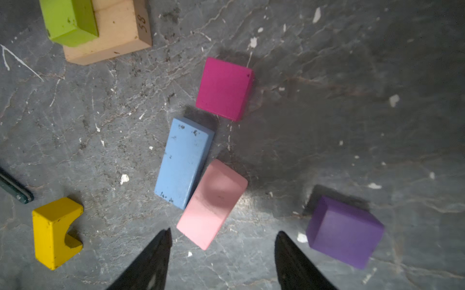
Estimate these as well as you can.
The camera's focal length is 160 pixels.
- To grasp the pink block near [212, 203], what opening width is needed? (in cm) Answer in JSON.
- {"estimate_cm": 2.9}
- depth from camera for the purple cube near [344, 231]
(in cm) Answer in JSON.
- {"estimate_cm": 9.3}
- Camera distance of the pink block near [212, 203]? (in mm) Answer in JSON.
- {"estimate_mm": 115}
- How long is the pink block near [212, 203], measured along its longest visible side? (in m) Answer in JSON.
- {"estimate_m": 0.062}
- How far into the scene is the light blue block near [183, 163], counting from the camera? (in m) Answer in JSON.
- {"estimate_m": 0.116}
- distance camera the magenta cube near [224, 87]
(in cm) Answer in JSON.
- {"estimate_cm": 9.9}
